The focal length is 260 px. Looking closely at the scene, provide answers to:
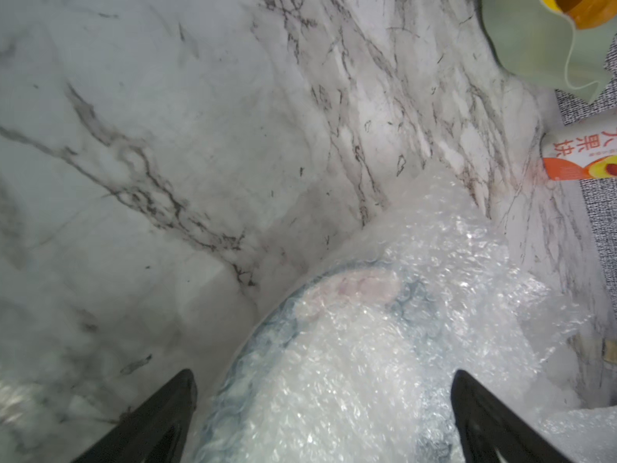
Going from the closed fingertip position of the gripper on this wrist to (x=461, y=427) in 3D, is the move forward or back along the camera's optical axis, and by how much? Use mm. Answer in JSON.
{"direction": "back", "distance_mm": 24}

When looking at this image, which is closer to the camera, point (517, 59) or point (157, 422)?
point (157, 422)

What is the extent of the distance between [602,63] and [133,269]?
1.531ft

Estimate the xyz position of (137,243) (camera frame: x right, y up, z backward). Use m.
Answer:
(-0.068, -0.004, -0.105)

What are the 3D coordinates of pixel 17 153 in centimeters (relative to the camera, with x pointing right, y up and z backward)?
(-9.6, 2.4, -8.8)

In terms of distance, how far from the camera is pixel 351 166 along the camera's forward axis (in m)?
0.16

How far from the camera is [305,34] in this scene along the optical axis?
14.8 cm

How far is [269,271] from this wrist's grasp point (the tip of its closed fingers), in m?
0.06

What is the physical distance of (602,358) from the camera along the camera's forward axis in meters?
0.46

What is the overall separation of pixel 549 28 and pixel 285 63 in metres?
0.23

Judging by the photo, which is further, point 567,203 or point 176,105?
point 567,203

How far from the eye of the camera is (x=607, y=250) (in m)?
0.48

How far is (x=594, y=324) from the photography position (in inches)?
17.47

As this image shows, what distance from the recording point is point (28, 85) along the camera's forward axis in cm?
9.0

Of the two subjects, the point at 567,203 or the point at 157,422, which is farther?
the point at 567,203

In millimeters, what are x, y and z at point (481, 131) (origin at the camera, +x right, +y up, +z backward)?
(170, 92, -250)

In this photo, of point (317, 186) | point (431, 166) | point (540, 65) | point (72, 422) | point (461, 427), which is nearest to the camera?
point (461, 427)

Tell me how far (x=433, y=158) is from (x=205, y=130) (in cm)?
17.4

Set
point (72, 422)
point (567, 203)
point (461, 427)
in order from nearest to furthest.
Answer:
point (461, 427), point (72, 422), point (567, 203)

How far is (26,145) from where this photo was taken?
0.09 m

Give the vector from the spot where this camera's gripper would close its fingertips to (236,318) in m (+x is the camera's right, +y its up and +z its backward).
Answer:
(-0.037, 0.012, -0.030)

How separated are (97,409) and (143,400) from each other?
0.047ft

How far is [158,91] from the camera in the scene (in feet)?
0.36

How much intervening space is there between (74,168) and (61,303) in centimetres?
4.5

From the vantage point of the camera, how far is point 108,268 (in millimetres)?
100

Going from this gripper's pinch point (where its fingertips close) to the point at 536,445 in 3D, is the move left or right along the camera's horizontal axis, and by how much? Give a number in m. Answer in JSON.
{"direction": "right", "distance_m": 0.049}

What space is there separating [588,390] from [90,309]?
67.1 cm
